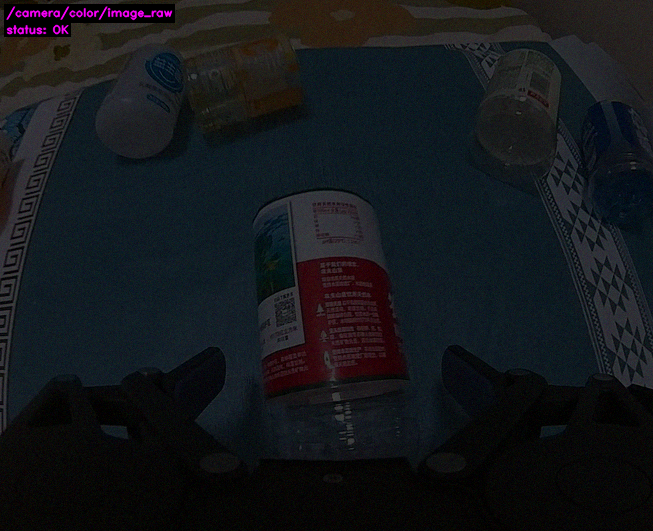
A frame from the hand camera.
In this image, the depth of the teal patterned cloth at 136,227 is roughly 0.24 meters.
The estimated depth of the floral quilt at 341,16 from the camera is 0.66 meters.
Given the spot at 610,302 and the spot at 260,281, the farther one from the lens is the spot at 610,302.
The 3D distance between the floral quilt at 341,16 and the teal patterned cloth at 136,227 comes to 0.66 meters.
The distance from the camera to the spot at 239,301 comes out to 0.22 meters.
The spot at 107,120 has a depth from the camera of 0.22 meters.
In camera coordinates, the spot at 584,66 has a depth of 0.32 meters.
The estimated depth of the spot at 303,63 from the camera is 0.31 meters.
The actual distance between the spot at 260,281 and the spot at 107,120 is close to 0.17 meters.
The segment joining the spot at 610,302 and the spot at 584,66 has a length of 0.29 meters.
